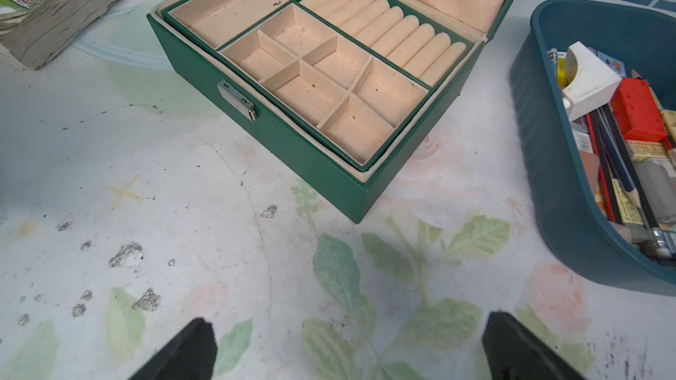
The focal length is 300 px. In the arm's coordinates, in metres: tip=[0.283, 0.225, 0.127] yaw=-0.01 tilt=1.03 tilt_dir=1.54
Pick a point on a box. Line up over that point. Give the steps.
Box: pixel (331, 39)
Going straight down, the gripper lands at: (335, 343)
Gap right in the image ≈ -0.011 m
Gap up in the image ≈ 0.208 m
Image right, in the arm's axes = (cos(yaw), sin(yaw)) = (cos(-0.01), sin(-0.01)) = (1.000, -0.010)
Image up, in the arm's axes = (-sin(yaw), cos(yaw)) = (0.010, 1.000)
Move = gap right · image right + gap up · image up = -0.011 · (1.000, -0.010) + 0.208 · (0.010, 1.000) = (-0.009, 0.208) m
Target = tip + move = (0.283, 0.225) + (-0.009, 0.208) = (0.274, 0.433) m
Distance to move = √((-0.009)² + 0.208²) = 0.208 m
Already lined up (within 0.02 m)? 0.208 ≥ 0.02, so no
